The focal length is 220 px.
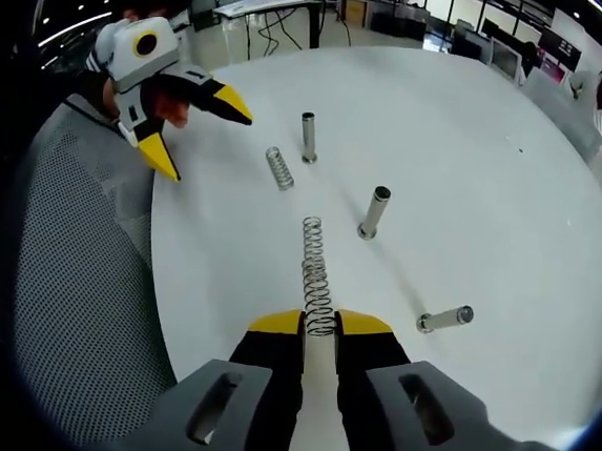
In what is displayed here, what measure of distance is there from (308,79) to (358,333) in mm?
411

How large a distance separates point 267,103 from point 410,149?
8.78 inches

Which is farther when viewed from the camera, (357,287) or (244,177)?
(244,177)

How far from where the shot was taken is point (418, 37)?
7.416 ft

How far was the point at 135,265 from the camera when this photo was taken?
0.197 meters

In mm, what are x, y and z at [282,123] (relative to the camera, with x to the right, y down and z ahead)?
(-27, -137, 277)

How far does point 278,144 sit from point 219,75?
0.320 meters

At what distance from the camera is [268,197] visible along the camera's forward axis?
21.7 centimetres

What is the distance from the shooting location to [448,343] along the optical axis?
0.136m

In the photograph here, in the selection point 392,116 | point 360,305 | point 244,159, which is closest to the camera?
point 360,305

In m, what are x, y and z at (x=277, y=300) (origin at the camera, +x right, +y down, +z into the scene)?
(-0.018, 0.059, 0.168)

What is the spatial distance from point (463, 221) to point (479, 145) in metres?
0.177

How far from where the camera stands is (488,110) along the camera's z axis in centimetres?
32.1

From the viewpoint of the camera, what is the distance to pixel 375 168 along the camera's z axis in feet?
0.753

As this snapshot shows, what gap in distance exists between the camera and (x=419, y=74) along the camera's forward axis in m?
0.381

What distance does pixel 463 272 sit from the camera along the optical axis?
164mm

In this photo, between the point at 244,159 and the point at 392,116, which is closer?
the point at 244,159

